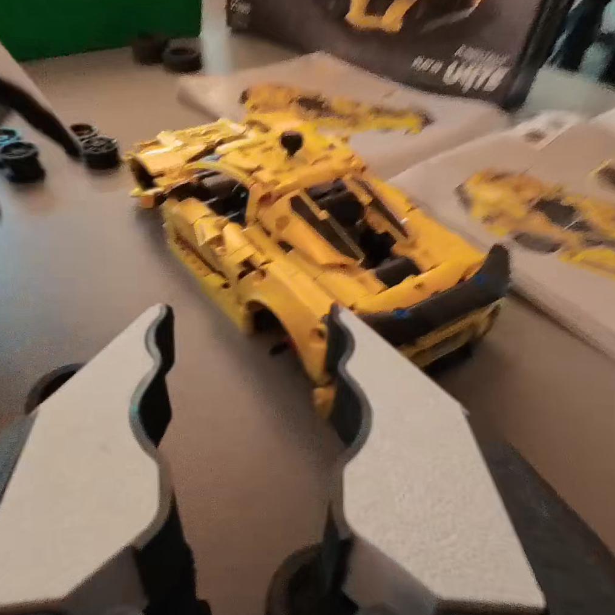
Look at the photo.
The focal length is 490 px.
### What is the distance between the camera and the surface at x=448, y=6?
About 510 mm.

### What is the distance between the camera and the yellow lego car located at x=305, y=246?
About 242 mm.

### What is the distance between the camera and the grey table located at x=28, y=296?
About 279 mm.

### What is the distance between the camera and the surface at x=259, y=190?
About 256 mm.

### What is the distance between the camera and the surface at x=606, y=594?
About 63 mm.

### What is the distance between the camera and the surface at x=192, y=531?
About 184 mm.

